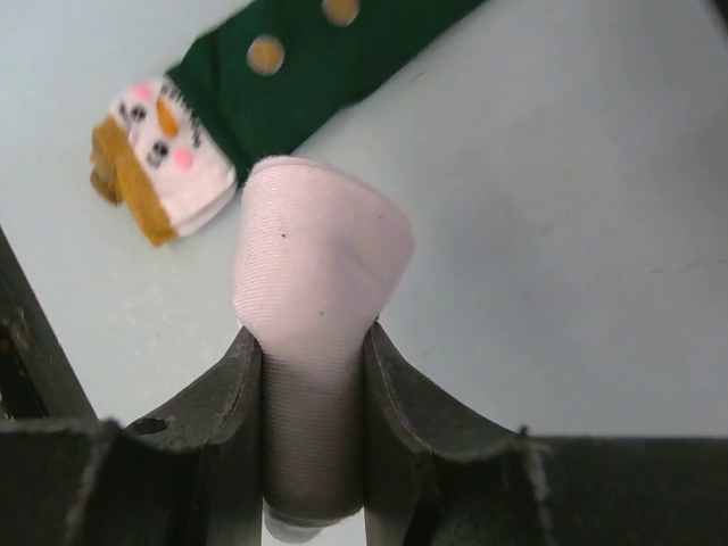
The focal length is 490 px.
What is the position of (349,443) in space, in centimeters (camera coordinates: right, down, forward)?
(-0.4, 3.9, 11.4)

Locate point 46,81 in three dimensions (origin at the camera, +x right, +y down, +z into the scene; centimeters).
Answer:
(-17.9, -10.8, 26.0)

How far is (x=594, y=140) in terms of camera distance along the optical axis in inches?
10.27

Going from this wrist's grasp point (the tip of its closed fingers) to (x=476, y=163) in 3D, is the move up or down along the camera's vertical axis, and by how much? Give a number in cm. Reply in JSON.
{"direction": "up", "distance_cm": 7.4}

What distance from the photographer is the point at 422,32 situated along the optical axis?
0.830ft

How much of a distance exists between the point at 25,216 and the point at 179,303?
0.101 meters

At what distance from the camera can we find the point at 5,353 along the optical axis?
0.822ft

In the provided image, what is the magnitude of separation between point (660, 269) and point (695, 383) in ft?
0.189

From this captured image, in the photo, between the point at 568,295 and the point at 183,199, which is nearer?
the point at 183,199

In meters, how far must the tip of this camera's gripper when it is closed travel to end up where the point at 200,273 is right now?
0.126

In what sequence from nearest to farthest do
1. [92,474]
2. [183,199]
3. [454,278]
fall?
1. [92,474]
2. [183,199]
3. [454,278]

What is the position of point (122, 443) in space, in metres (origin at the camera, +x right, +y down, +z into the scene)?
(-0.019, 0.013, 0.036)

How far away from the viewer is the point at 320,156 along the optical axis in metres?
0.257

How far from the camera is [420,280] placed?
0.252 m

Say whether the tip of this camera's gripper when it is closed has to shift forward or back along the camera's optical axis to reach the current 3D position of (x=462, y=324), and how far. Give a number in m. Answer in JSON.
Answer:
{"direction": "forward", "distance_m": 0.102}

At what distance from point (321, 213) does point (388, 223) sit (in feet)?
0.074

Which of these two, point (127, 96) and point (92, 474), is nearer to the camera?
point (92, 474)

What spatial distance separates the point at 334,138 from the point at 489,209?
3.47 inches

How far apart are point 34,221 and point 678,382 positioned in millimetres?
342

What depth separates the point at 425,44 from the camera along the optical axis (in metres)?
0.253

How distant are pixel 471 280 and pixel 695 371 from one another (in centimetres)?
11.6

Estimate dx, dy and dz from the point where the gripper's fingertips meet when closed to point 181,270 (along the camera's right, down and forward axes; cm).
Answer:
(-8.2, -1.8, 10.2)

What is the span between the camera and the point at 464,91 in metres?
0.262

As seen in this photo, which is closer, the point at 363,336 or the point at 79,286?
the point at 363,336

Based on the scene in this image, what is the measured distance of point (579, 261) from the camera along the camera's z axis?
255 mm

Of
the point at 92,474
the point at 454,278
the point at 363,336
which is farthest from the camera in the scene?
the point at 454,278

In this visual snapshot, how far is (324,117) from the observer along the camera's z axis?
0.800ft
